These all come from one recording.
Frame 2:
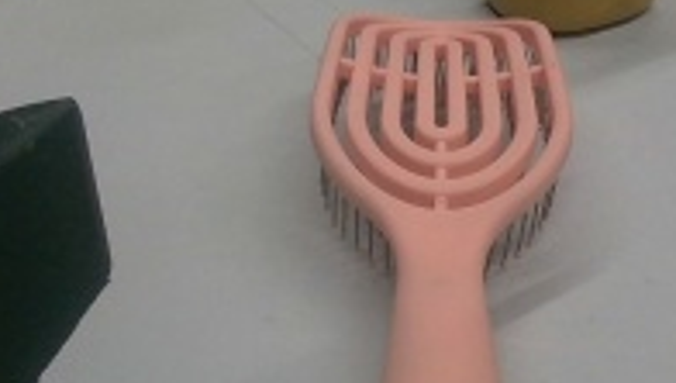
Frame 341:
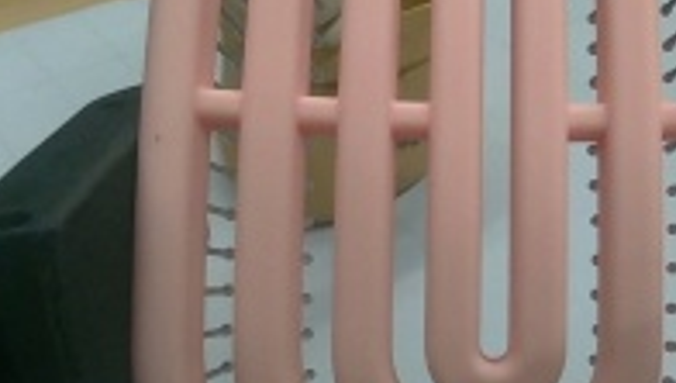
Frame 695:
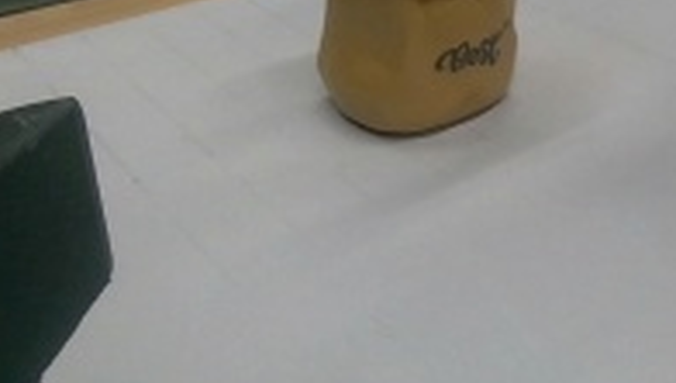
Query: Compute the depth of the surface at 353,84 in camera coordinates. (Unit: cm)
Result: About 29.8 cm
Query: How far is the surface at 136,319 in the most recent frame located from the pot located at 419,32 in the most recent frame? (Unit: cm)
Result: About 13.9 cm
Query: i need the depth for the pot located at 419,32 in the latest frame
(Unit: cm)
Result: About 27.7 cm
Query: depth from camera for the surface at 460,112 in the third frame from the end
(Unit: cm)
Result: About 21.1 cm
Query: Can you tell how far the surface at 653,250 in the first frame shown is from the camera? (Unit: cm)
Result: About 20.6 cm
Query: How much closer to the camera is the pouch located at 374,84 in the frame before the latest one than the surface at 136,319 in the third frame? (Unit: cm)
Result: 15.7 cm
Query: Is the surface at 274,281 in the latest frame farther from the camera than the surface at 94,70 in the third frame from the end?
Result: No
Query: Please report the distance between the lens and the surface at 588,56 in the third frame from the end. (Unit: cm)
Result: About 30.0 cm
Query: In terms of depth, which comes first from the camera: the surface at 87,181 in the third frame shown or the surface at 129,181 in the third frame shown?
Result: The surface at 87,181 in the third frame shown
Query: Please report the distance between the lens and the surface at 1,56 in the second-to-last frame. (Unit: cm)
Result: About 35.2 cm
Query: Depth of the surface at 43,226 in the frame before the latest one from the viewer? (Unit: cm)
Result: About 6.4 cm
